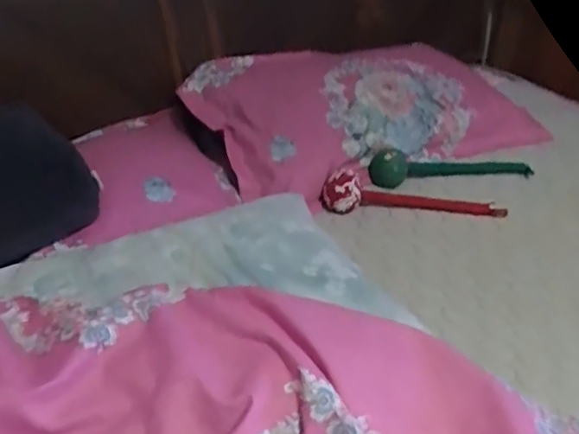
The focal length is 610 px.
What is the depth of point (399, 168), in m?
1.168
